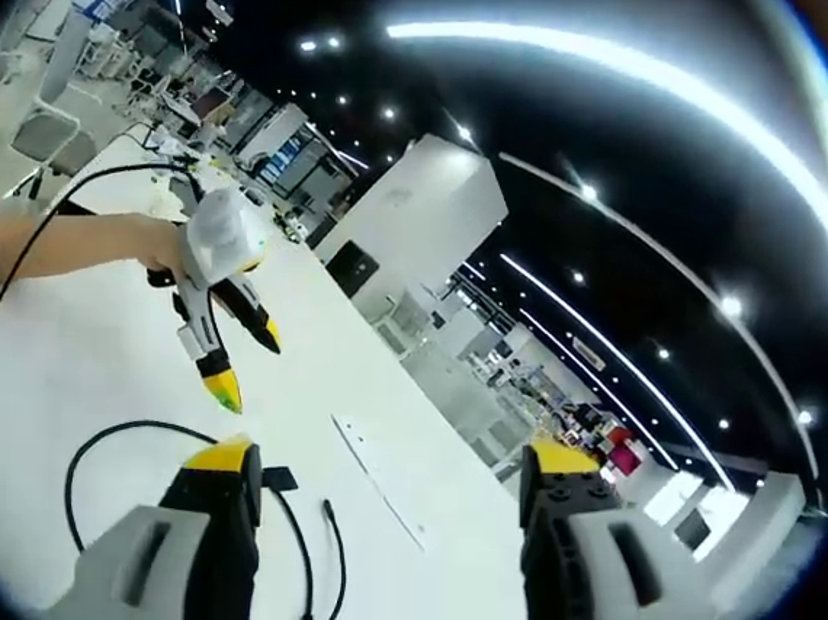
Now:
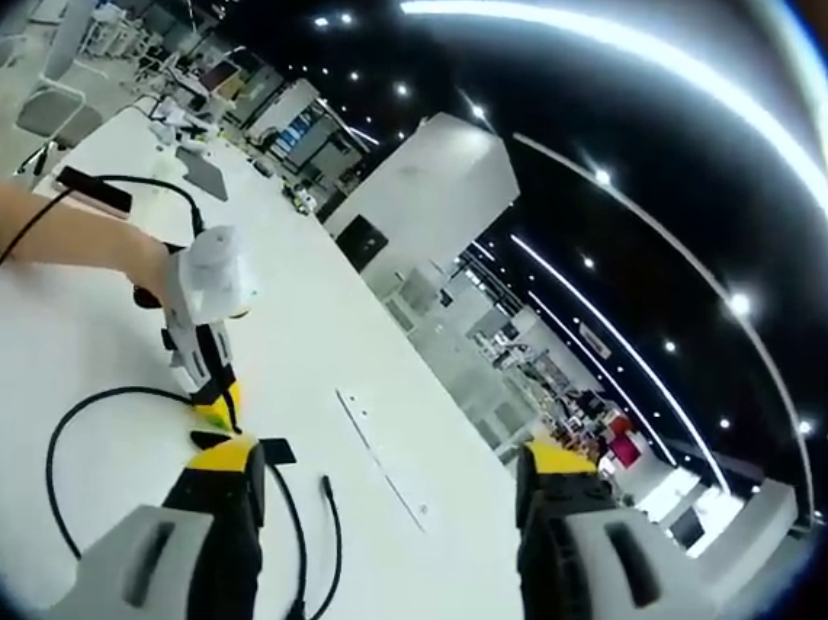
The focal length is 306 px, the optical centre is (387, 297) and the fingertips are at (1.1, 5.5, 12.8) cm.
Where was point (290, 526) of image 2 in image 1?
[296, 547]
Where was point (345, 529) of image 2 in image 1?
[347, 549]
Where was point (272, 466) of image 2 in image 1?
[276, 492]
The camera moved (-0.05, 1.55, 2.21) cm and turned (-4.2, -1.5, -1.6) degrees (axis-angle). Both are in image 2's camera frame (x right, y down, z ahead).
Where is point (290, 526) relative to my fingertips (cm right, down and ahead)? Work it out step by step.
Match in image 1: (296, 547)
Lens distortion: too large to triangulate
Estimated depth ≈ 23.1 cm
Right of the camera ≈ -9.6 cm
Down from the camera ≈ 22.7 cm
From the fingertips = (right, down, depth) - fingertips = (-9.6, 22.7, 23.1) - (1.1, 5.5, 12.8) = (-10.7, 17.2, 10.3) cm
Between the fingers? no
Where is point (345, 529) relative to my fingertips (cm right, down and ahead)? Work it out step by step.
Match in image 1: (347, 549)
Lens distortion: too large to triangulate
Estimated depth ≈ 27.5 cm
Right of the camera ≈ -4.8 cm
Down from the camera ≈ 26.5 cm
From the fingertips = (right, down, depth) - fingertips = (-4.8, 26.5, 27.5) - (1.1, 5.5, 12.8) = (-5.9, 21.0, 14.7) cm
Between the fingers? no
